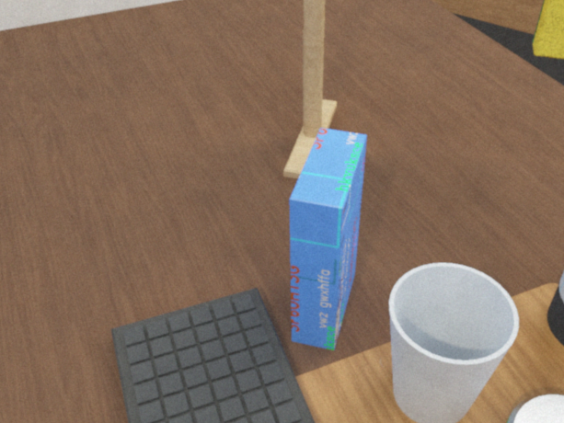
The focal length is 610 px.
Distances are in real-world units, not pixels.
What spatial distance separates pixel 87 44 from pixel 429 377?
0.765 m

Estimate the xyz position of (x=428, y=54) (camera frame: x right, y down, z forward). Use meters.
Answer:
(0.224, -0.240, 0.918)

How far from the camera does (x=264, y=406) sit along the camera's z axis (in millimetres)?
464

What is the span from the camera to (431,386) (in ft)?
1.369

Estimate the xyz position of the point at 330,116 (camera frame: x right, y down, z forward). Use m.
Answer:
(0.062, -0.122, 0.776)

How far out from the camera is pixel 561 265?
590mm

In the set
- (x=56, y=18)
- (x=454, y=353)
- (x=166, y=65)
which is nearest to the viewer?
(x=454, y=353)

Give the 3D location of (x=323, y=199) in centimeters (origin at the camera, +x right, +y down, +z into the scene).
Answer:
(2.9, -0.9, 42.0)

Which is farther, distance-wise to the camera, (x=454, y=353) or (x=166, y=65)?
(x=166, y=65)

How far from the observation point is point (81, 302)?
22.49 inches

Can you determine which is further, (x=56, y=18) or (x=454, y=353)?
(x=56, y=18)

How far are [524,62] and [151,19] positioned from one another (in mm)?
598

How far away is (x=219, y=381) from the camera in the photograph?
48.2 centimetres

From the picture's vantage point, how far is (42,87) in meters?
0.857

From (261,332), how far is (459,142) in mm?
382

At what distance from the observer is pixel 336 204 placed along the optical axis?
1.364 ft

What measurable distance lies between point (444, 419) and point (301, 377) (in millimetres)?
119

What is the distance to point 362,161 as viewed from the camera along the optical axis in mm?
483

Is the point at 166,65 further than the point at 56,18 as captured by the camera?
No

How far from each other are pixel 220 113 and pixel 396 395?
459 millimetres

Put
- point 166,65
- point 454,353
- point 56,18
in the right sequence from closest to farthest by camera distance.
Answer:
point 454,353, point 166,65, point 56,18

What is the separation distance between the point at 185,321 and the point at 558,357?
32.1 cm

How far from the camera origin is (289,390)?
0.474m
